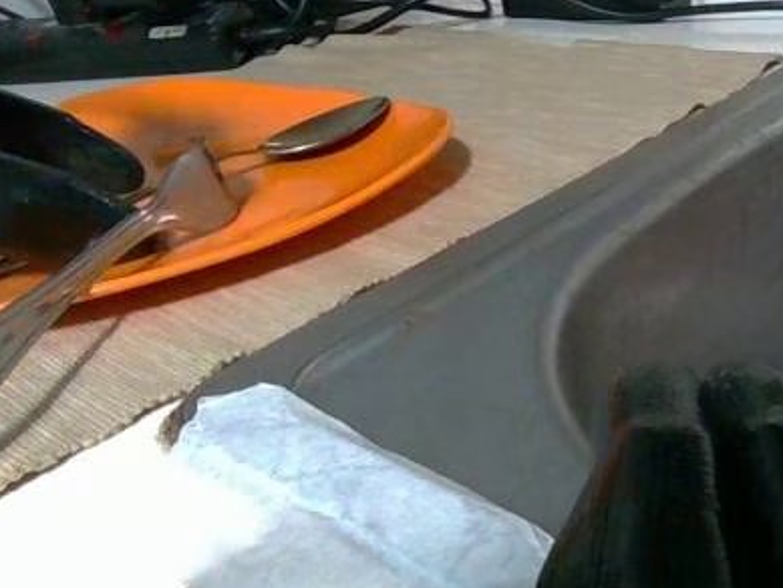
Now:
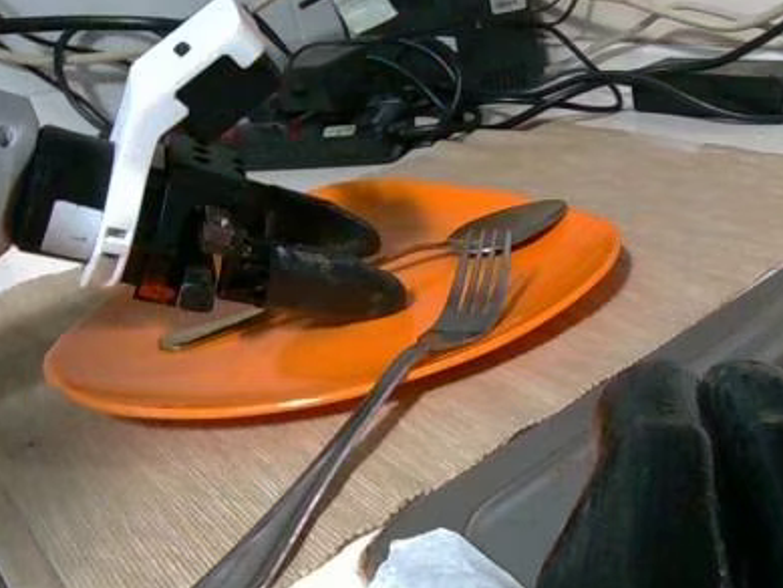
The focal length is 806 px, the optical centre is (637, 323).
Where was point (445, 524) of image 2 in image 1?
[268, 379]
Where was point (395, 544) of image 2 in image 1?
[204, 404]
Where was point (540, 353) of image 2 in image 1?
[391, 221]
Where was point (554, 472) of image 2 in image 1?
[402, 324]
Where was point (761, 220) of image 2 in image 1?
[638, 100]
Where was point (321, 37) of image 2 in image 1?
out of view
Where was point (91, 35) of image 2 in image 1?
out of view
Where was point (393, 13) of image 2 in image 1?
out of view
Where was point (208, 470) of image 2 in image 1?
out of view
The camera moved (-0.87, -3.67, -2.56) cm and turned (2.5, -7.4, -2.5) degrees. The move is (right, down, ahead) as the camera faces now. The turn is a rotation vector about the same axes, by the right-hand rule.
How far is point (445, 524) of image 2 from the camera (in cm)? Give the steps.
Same point in image 1: (268, 379)
Lens distortion: small
Corrected for the turn = (268, 379) rotated by (-2.5, 7.4, 2.5) degrees = (384, 398)
Disparity in y = 398 - 524 = -126 px
Pixels from centre = 398 - 323 = 75 px
Depth = (focal length * move down - pixels from centre * move ahead) / disparity = (806 * (-3.67) - 75 * (-2.56)) / (-126) = (-2958.02 - (-192)) / (-126) = -2766.02 / (-126) = 22.0 cm
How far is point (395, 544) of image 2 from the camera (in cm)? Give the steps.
Same point in image 1: (204, 404)
Lens distortion: small
Corrected for the turn = (204, 404) rotated by (-2.5, 7.4, 2.5) degrees = (325, 418)
Disparity in y = 418 - 544 = -126 px
Pixels from centre = 418 - 323 = 95 px
Depth = (focal length * move down - pixels from centre * move ahead) / disparity = (806 * (-3.67) - 95 * (-2.56)) / (-126) = (-2958.02 - (-243.2)) / (-126) = -2714.82 / (-126) = 21.5 cm
